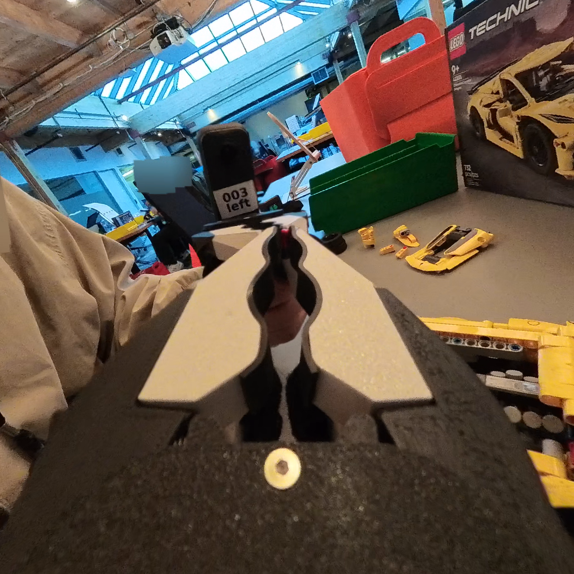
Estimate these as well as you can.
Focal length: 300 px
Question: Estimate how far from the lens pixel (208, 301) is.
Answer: Roughly 9.1 centimetres from the viewpoint.

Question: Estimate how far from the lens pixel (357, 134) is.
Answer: Roughly 77.0 centimetres from the viewpoint.

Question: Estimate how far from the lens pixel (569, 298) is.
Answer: Roughly 26.2 centimetres from the viewpoint.

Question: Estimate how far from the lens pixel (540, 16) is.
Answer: Roughly 29.8 centimetres from the viewpoint.

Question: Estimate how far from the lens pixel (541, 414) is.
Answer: Roughly 16.3 centimetres from the viewpoint.

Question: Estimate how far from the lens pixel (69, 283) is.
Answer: Roughly 36.4 centimetres from the viewpoint.

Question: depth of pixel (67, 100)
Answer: That's 447.2 centimetres.

